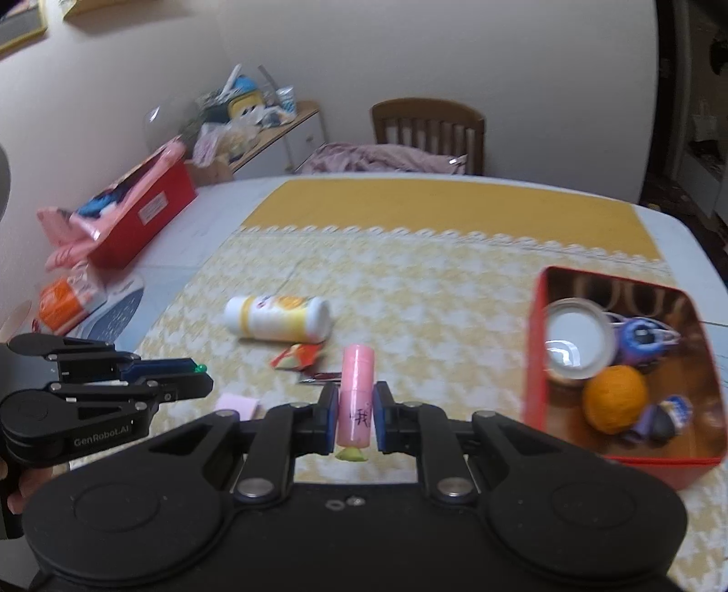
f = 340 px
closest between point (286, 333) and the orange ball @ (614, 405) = the orange ball @ (614, 405)
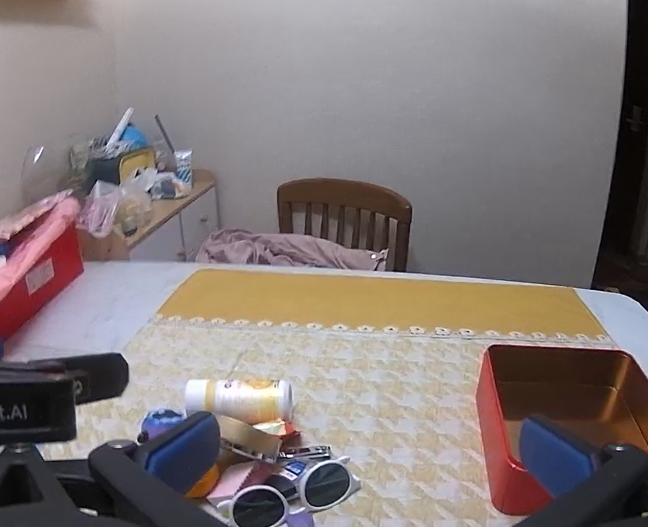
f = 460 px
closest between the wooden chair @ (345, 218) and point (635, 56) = the wooden chair @ (345, 218)
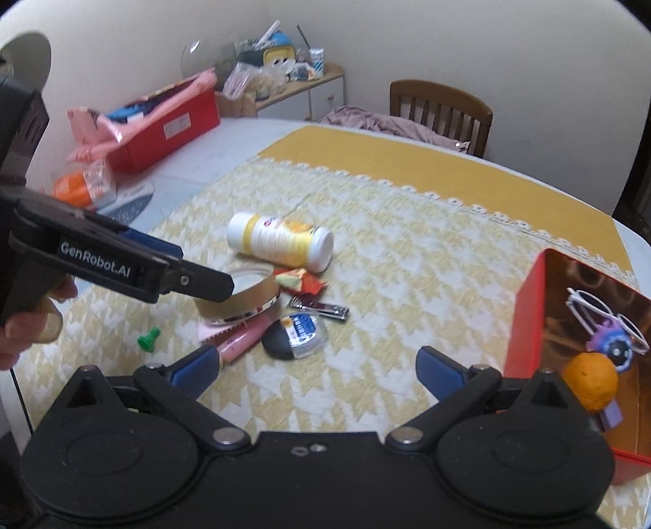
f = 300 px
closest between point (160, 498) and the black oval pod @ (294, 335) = point (160, 498)
